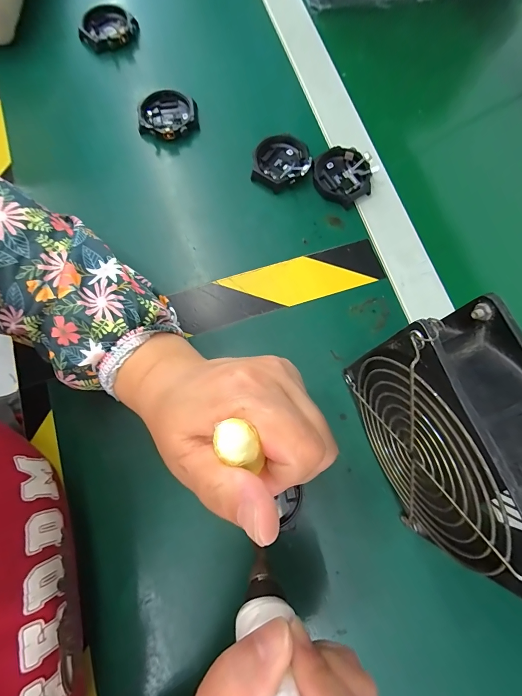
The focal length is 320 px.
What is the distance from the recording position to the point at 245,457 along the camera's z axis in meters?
0.117

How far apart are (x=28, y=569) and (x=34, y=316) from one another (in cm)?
13.0

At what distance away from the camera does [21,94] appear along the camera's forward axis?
1.283 feet

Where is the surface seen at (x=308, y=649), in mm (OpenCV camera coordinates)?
(19, 120, 129)

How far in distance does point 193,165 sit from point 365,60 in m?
0.311

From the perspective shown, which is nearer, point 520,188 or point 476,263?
point 520,188

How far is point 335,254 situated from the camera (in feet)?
0.903

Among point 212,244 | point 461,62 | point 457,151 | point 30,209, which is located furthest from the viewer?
point 457,151

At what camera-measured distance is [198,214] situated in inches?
11.30

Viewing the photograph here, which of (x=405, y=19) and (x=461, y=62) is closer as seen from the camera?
(x=405, y=19)

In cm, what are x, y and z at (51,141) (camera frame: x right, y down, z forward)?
(-30.7, -30.3, 47.1)

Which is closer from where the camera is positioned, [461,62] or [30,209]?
[30,209]

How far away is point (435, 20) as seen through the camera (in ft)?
1.343

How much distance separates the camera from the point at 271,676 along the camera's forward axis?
0.115m

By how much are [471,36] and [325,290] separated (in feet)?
1.600

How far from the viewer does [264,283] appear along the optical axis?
0.265 metres

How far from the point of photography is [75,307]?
17.3cm

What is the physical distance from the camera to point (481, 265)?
882mm

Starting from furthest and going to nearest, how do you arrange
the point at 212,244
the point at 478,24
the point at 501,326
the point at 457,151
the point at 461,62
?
the point at 457,151
the point at 461,62
the point at 478,24
the point at 212,244
the point at 501,326

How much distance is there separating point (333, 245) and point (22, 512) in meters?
0.276

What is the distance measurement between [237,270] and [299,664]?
9.40 inches

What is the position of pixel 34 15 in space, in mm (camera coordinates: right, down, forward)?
(-242, -356, 345)

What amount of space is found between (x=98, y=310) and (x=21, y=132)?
451 millimetres
